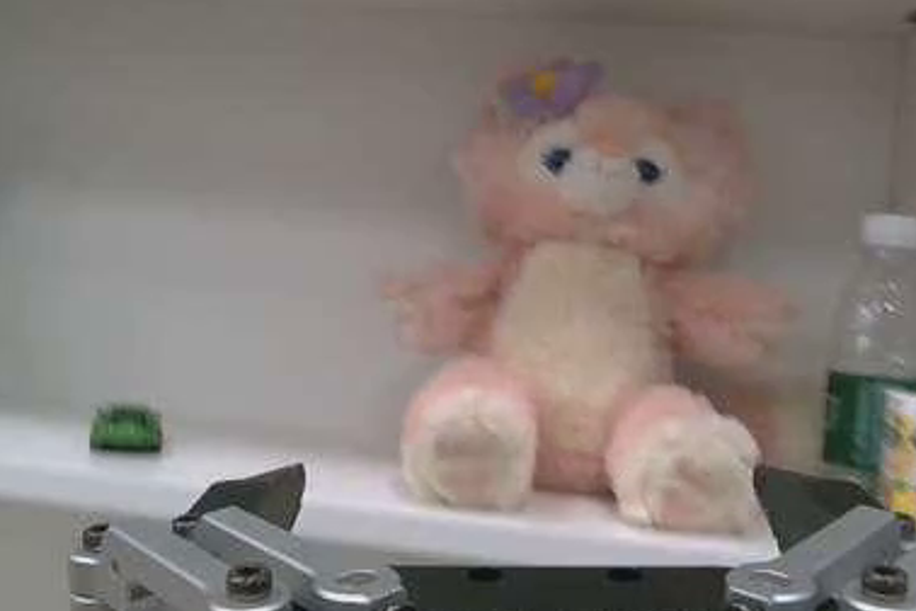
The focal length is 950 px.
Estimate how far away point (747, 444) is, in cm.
46.7
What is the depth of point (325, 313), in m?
0.714
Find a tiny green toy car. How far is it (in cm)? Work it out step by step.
Pixel: (122, 427)
Edges: (93, 427), (161, 427)
Span in the image = 161 - 93 = 68 px
Real span ~ 3.7 cm
Depth = focal length * real span / span in the image = 950 * 3.7 / 68 = 51.7 cm
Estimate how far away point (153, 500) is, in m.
0.474
